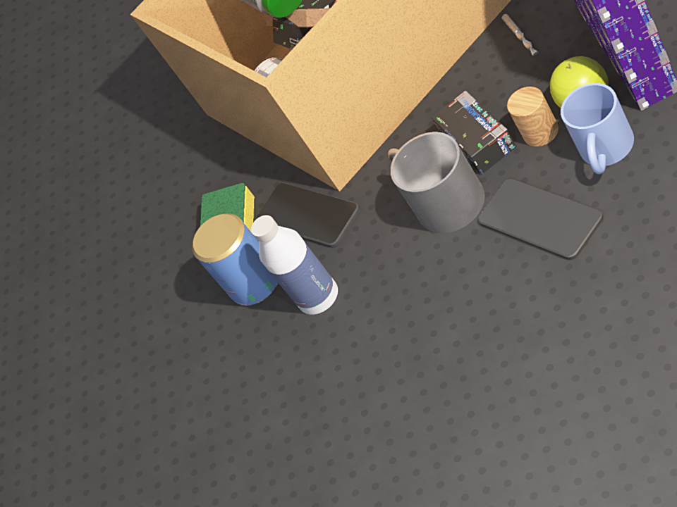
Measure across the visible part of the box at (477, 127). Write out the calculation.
Physical span ≈ 5.6 cm
Endpoints: (459, 145), (491, 115)
Apparent span = √((491 − 459)² + (145 − 115)²) = 44 px
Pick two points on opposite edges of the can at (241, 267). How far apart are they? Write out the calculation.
Physical span ≈ 12.5 cm
Endpoints: (205, 222), (265, 297)
Apparent span = √((265 − 205)² + (297 − 222)²) = 96 px
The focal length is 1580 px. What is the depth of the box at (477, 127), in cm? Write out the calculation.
Distance from the camera = focal length × physical span / apparent span = 1580 × 5.6 / 44 = 201.1 cm
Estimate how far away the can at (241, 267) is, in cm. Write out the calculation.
Distance from the camera = focal length × physical span / apparent span = 1580 × 12.5 / 96 = 205.7 cm
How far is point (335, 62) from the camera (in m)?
1.99
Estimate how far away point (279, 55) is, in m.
2.29
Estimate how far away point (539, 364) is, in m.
1.80
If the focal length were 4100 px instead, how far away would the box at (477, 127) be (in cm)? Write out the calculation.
Distance from the camera = focal length × physical span / apparent span = 4100 × 5.6 / 44 = 521.8 cm
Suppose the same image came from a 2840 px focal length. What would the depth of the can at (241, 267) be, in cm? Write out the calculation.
Distance from the camera = focal length × physical span / apparent span = 2840 × 12.5 / 96 = 369.8 cm
